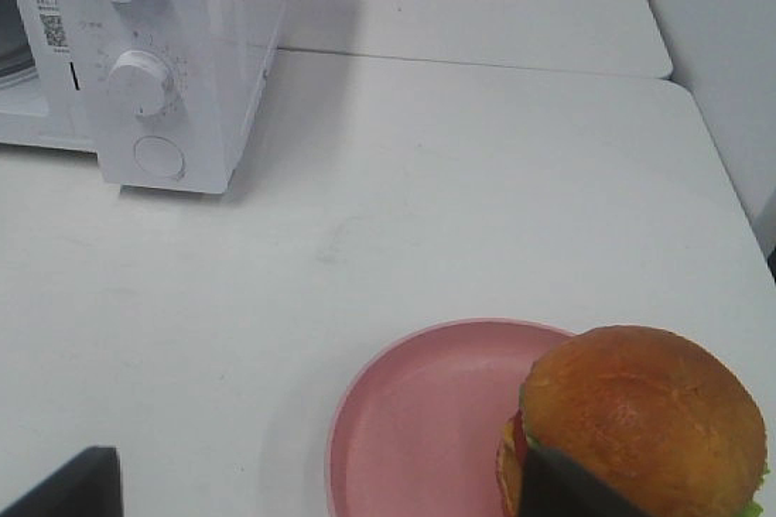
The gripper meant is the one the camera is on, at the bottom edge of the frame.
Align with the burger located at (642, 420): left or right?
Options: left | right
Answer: right
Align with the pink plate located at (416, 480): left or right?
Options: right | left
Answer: right
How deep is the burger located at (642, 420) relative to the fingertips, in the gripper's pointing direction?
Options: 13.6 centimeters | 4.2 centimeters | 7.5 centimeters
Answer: 13.6 centimeters
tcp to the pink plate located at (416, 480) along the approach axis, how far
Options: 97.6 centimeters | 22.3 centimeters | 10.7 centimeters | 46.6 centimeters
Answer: 22.3 centimeters
